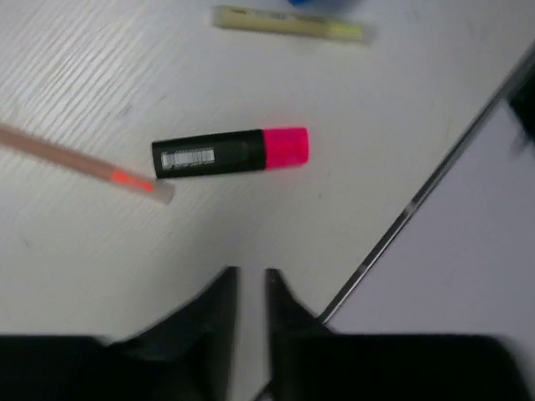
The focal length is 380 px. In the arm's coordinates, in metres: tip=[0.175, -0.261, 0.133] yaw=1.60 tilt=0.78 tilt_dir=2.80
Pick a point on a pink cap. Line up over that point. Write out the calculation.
Pink cap: at (286, 144)
Spot straight below the gripper: (200, 229)
Error right in the image ≈ 0.058 m
Error up in the image ≈ 0.058 m
Image right, in the arm's axes = (cos(yaw), sin(yaw)) = (cos(1.60), sin(1.60)) = (-0.029, 1.000)
Image up, in the arm's axes = (-sin(yaw), cos(yaw)) = (-1.000, -0.029)
Move = error right × image right + error up × image up = 0.058 × (-0.029, 1.000) + 0.058 × (-1.000, -0.029) = (-0.060, 0.056) m
Goal = tip + move = (0.175, -0.261) + (-0.060, 0.056) = (0.115, -0.205) m
Length of the move = √((-0.060)² + 0.056²) = 0.082 m
Lined up already (within 0.02 m)? 0.082 ≥ 0.02, so no
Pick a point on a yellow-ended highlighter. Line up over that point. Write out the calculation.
Yellow-ended highlighter: at (241, 18)
Spot straight below the gripper: (200, 229)
Error right in the image ≈ 0.028 m
Error up in the image ≈ 0.137 m
Image right, in the arm's axes = (cos(yaw), sin(yaw)) = (cos(1.60), sin(1.60)) = (-0.029, 1.000)
Image up, in the arm's axes = (-sin(yaw), cos(yaw)) = (-1.000, -0.029)
Move = error right × image right + error up × image up = 0.028 × (-0.029, 1.000) + 0.137 × (-1.000, -0.029) = (-0.138, 0.024) m
Goal = tip + move = (0.175, -0.261) + (-0.138, 0.024) = (0.037, -0.237) m
Length of the move = √((-0.138)² + 0.024²) = 0.140 m
Lined up already (within 0.02 m)? 0.140 ≥ 0.02, so no
